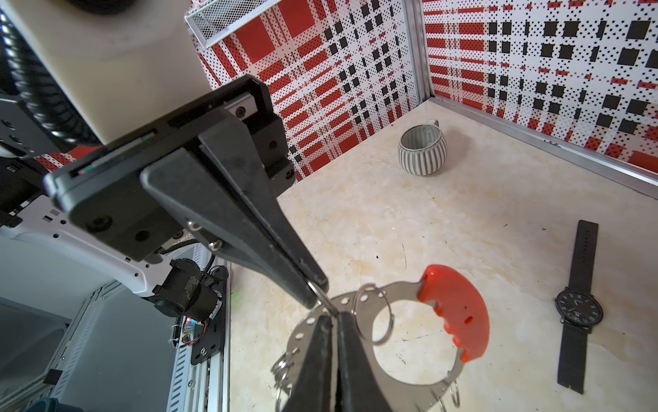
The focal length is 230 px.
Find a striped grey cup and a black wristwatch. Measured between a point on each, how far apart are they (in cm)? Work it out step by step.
Striped grey cup: at (422, 151), depth ≈ 46.8 cm
Black wristwatch: at (579, 310), depth ≈ 28.2 cm
Offset across the image ≈ 25.1 cm
Depth offset = 46.8 - 28.2 = 18.6 cm
Straight-line distance = √(offset across the image² + depth offset²) = √(25.1² + 18.6²) = 31.2 cm
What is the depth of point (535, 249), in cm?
34.7
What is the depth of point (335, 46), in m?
0.62
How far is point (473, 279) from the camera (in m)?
0.36
